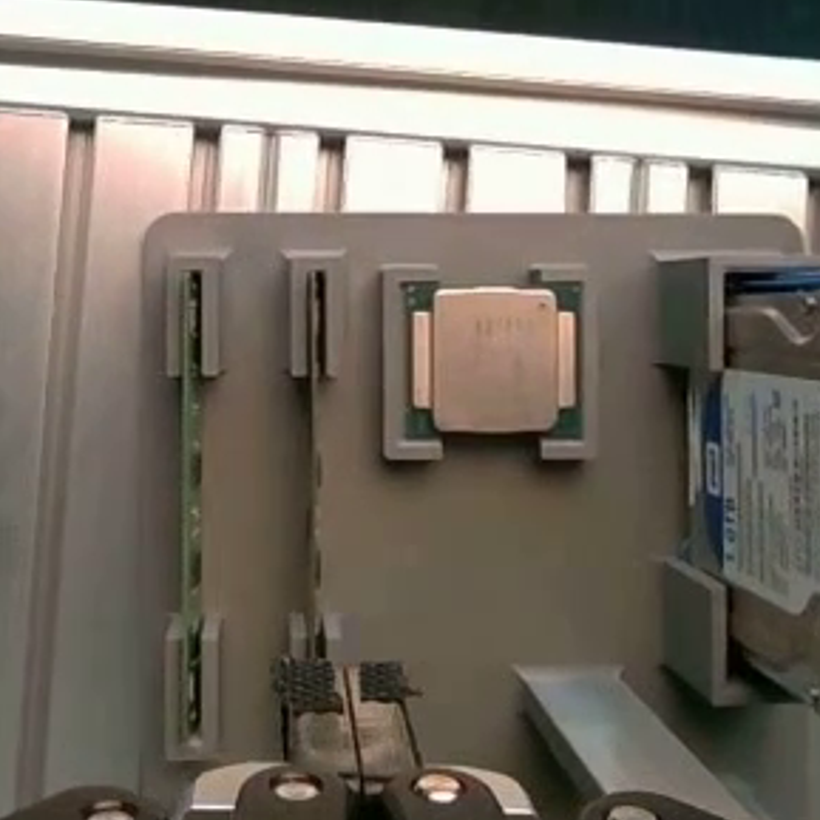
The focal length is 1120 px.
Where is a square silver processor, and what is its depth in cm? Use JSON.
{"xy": [497, 361], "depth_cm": 33.5}
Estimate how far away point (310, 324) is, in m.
0.33
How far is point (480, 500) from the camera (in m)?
0.35
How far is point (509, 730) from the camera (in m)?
0.34
